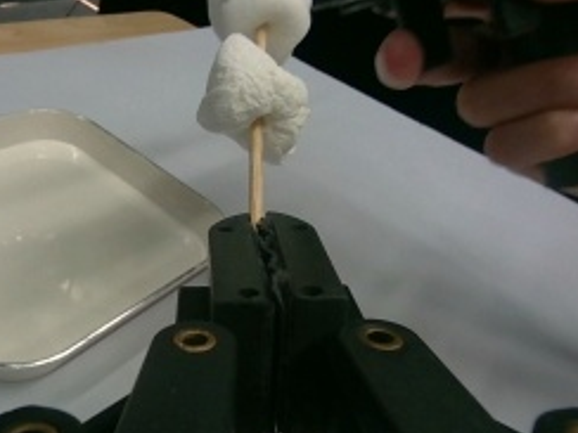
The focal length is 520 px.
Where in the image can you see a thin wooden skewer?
(257, 183)

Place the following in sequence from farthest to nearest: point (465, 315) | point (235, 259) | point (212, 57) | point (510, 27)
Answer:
point (212, 57)
point (465, 315)
point (510, 27)
point (235, 259)

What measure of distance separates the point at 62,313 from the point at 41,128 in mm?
139

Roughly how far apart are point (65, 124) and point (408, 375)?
11.28 inches

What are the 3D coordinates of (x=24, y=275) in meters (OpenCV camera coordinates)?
(-0.118, 0.026, 0.214)

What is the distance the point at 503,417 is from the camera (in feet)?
0.84

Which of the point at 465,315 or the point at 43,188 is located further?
the point at 465,315

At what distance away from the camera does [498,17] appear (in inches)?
7.26

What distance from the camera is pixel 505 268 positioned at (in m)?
0.37

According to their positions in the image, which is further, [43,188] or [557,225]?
[557,225]

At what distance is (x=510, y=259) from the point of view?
38.5cm

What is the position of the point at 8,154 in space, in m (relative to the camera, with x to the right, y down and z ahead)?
(-0.159, -0.036, 0.274)

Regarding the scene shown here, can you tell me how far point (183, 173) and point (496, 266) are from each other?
0.718 ft

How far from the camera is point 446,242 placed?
0.37m

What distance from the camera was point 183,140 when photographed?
0.36 m

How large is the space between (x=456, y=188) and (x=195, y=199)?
0.838 ft

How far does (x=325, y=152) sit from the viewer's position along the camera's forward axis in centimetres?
41.9

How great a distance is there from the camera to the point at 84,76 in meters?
0.38
